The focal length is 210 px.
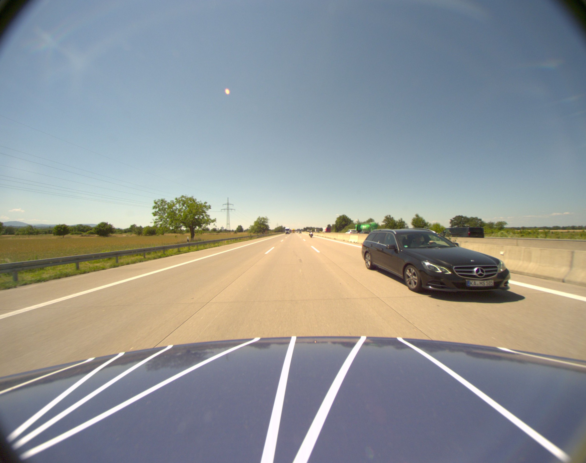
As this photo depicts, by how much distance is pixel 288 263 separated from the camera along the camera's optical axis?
10.7 metres

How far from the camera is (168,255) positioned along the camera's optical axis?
14.8 meters

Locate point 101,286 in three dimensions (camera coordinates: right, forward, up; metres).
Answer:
(-6.46, 6.89, -1.77)

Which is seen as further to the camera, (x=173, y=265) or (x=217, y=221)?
(x=217, y=221)

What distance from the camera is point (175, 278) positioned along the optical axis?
7.84 metres

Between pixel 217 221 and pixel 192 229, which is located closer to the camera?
pixel 192 229

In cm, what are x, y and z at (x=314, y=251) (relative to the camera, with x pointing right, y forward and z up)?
(162, 1615, -136)

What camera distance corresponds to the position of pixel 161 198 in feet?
115

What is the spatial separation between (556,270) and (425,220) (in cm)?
5049

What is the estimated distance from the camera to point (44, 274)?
8.90m

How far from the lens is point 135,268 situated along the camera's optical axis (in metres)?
10.5

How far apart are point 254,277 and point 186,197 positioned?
36.0 meters

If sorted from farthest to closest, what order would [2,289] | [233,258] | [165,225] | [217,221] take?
[217,221] → [165,225] → [233,258] → [2,289]

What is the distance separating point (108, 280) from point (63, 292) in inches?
58.8

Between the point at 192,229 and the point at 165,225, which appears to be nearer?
the point at 165,225

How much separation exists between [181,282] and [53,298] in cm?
310

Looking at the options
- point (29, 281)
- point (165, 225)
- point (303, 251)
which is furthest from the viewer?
point (165, 225)

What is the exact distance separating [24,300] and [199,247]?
58.5 ft

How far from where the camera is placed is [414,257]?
294 inches

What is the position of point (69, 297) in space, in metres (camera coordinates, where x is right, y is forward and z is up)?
(-6.32, 5.78, -1.79)

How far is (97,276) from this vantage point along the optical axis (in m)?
8.67

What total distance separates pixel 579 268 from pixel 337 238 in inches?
1090

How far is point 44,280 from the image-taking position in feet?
24.9
